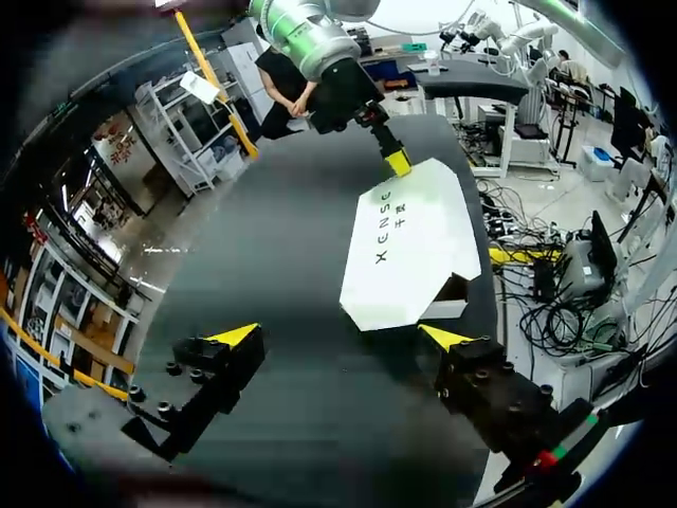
### Seen from the camera, which is farther off, the surface at (x=473, y=267) or the surface at (x=396, y=196)?
surface at (x=396, y=196)

### Please determine whether the surface at (x=317, y=221) is closer to the camera than the surface at (x=479, y=329). Reply YES or NO.
NO

### Relative to the camera, is the surface at (x=360, y=265) nearer than the surface at (x=215, y=233)? Reply YES or NO.
YES

### Depth of the surface at (x=184, y=119) from the viewer in inches?
78.7

